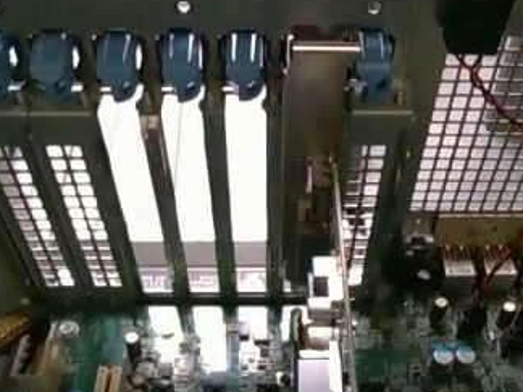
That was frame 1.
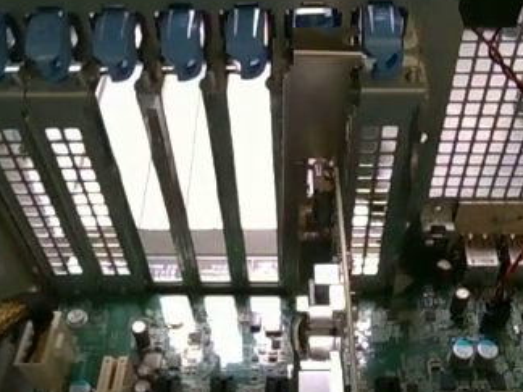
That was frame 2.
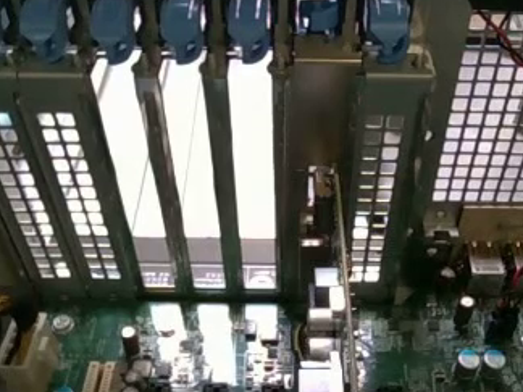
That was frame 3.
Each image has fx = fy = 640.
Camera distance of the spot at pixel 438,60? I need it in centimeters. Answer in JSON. {"estimate_cm": 19.7}
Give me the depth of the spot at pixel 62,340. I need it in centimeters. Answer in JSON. {"estimate_cm": 25.0}
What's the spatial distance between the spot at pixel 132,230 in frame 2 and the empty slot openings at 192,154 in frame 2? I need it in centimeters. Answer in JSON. {"estimate_cm": 10.3}
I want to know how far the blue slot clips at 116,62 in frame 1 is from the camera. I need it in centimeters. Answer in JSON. {"estimate_cm": 19.9}
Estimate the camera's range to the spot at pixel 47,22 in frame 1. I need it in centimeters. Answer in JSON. {"estimate_cm": 19.8}
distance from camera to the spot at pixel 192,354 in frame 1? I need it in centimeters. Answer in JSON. {"estimate_cm": 26.5}
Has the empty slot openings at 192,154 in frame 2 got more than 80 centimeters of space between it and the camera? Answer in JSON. {"estimate": false}
